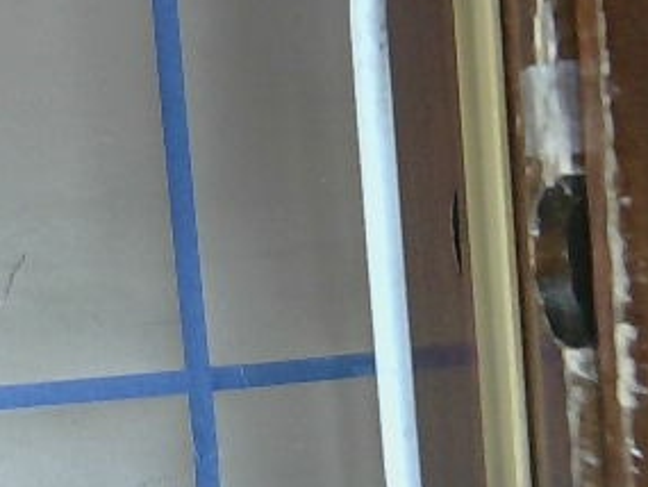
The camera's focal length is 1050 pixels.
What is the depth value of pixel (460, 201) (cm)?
Close to 31.5 centimetres.
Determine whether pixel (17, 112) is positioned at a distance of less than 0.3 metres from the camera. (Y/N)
N
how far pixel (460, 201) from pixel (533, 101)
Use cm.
Roughly 7.3 centimetres.
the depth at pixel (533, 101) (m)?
Maybe 0.246 metres.
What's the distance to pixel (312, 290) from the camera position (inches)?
Pixel (312, 290) sits about 17.1 inches away.
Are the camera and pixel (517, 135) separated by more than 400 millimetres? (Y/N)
N
